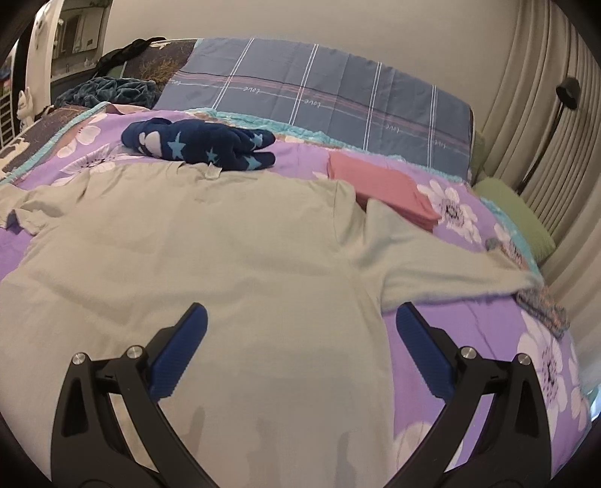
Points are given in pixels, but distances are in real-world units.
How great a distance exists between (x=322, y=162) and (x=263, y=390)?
52.0 centimetres

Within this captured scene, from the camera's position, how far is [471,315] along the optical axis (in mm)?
218

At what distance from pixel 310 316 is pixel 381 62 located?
124.9cm

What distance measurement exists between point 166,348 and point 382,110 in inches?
42.20

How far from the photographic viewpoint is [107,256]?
18.4 cm

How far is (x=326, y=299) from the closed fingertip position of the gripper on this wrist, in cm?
8.9

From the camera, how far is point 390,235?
0.289 meters

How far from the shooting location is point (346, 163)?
17.60 inches

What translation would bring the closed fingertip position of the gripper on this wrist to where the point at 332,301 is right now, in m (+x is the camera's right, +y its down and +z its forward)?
(0.028, 0.023, 0.082)

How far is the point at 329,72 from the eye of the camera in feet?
2.655

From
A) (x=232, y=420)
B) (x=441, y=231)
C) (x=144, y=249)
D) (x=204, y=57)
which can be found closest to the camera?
(x=232, y=420)

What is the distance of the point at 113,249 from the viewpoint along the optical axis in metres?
0.194

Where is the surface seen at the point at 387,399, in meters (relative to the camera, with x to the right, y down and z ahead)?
(0.069, 0.131, 0.145)

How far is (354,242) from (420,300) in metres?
0.105

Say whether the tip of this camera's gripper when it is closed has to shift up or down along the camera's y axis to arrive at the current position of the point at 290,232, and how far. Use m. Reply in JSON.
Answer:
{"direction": "up", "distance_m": 0.044}

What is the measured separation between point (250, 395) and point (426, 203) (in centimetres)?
40.8

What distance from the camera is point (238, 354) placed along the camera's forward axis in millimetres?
159

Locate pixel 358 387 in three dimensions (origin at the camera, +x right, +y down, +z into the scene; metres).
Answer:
(0.045, 0.119, 0.152)

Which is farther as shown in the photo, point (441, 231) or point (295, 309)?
point (441, 231)

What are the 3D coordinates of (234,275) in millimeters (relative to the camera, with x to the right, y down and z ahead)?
(-65, 36, 215)

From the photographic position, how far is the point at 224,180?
0.326m

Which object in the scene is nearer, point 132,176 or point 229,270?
point 229,270

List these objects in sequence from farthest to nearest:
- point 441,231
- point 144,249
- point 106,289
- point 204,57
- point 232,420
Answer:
point 204,57, point 441,231, point 144,249, point 106,289, point 232,420

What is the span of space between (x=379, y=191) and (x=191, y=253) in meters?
0.297

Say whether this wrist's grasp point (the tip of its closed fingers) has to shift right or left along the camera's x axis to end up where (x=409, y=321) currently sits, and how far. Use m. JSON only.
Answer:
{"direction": "right", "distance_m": 0.049}

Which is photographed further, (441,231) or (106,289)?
(441,231)

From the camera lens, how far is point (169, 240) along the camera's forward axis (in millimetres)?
226
